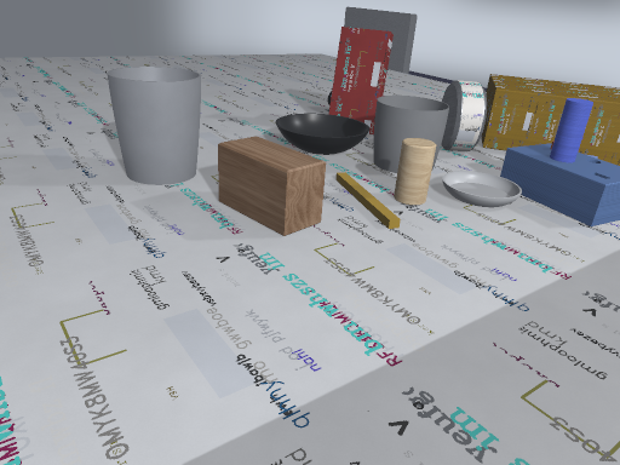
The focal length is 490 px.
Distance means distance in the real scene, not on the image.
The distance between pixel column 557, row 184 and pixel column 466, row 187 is 3 inches.
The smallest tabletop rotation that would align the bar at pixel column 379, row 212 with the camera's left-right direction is 70 deg.
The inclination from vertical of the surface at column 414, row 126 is 1 deg.
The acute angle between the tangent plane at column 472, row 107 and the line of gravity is 28 deg.
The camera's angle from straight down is 64 deg.
